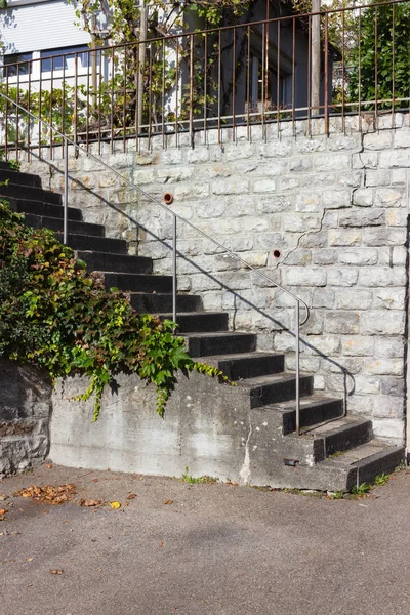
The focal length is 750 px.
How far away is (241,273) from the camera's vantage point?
771 cm

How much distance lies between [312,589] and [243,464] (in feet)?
6.57

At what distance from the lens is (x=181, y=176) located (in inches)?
315

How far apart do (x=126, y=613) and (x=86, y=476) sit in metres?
2.69

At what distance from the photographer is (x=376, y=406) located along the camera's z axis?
6988 millimetres

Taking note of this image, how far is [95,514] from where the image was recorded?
540cm

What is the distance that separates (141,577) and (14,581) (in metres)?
0.71

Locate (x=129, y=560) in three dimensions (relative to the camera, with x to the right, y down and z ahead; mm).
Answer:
(-453, 1518, 4496)

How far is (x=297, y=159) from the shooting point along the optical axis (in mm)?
7375

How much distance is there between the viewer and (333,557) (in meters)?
4.52

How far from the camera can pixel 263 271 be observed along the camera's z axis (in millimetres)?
7551

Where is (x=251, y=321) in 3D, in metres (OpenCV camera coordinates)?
(0.48, 0.14, 7.64)

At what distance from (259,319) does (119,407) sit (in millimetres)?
1889

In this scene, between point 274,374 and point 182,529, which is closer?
point 182,529

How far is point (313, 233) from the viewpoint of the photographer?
730 centimetres

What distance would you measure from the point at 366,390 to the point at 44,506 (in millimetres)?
3156

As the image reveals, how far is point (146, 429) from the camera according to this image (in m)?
6.34

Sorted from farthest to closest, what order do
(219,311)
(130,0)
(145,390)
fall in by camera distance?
(130,0) → (219,311) → (145,390)

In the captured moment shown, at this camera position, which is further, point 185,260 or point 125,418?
point 185,260

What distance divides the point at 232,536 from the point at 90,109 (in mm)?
6933

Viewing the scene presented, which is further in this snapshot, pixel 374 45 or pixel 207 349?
pixel 374 45

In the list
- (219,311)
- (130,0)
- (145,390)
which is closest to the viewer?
(145,390)

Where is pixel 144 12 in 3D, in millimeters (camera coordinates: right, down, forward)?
(-811, -3919, 9953)
